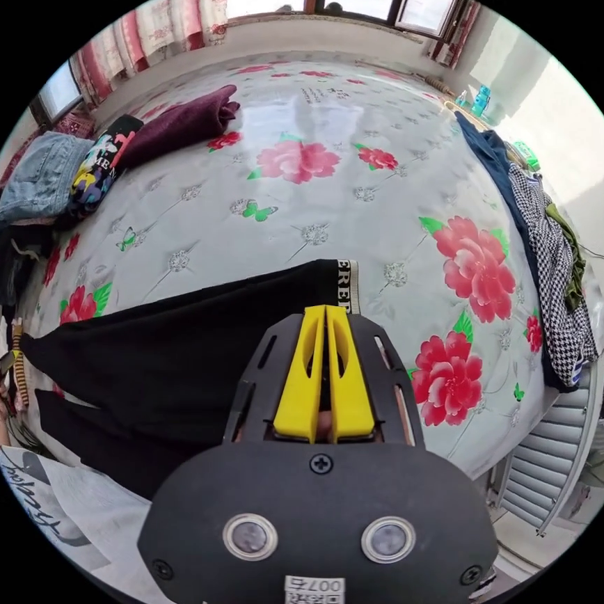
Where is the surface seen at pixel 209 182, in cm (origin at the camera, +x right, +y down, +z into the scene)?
(-17.5, -22.4, 30.6)

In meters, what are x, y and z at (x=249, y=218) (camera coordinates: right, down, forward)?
(-0.081, -0.127, 0.279)

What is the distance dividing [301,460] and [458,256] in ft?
1.224

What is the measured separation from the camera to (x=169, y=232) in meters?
0.277

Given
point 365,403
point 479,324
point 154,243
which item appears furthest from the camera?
point 154,243

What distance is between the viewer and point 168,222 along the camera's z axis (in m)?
0.284

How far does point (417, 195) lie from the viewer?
0.303 metres

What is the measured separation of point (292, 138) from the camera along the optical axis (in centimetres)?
34.4

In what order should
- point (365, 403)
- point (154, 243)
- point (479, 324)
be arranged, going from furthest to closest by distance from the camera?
point (154, 243)
point (479, 324)
point (365, 403)

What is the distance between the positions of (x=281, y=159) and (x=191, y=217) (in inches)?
7.81

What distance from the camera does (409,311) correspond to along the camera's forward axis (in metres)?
0.241

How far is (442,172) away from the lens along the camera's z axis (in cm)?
33.1

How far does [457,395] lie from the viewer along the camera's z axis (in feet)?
0.675

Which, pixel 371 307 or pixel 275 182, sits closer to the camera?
pixel 371 307

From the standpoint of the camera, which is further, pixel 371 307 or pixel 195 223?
pixel 195 223

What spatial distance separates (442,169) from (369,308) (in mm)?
431

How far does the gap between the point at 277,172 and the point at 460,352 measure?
1.386ft

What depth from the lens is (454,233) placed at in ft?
0.920

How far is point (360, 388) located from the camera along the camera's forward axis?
68 mm

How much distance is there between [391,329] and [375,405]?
0.637ft

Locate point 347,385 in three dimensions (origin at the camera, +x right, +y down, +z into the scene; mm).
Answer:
(18, 32, 70)

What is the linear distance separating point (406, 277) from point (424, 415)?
0.642 ft
